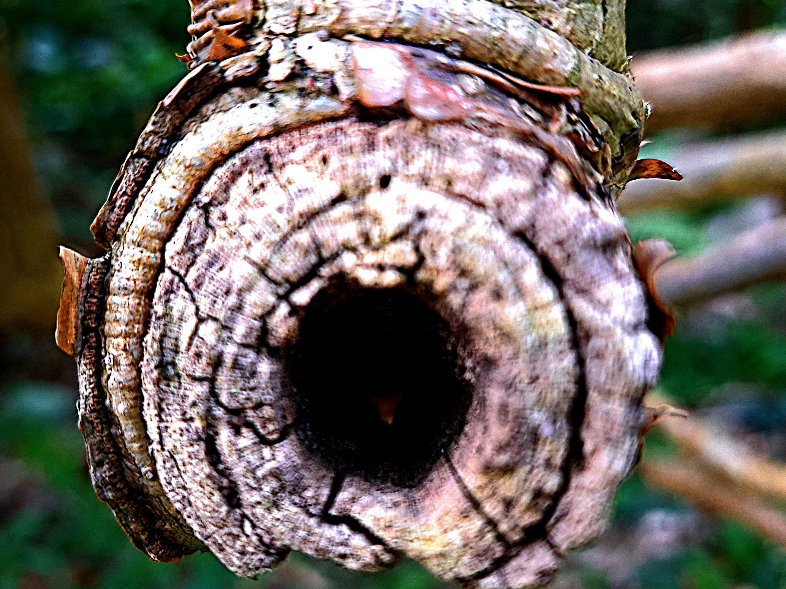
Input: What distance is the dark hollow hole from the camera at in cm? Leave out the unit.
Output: 12.9
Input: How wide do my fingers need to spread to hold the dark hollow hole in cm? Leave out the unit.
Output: 2.2
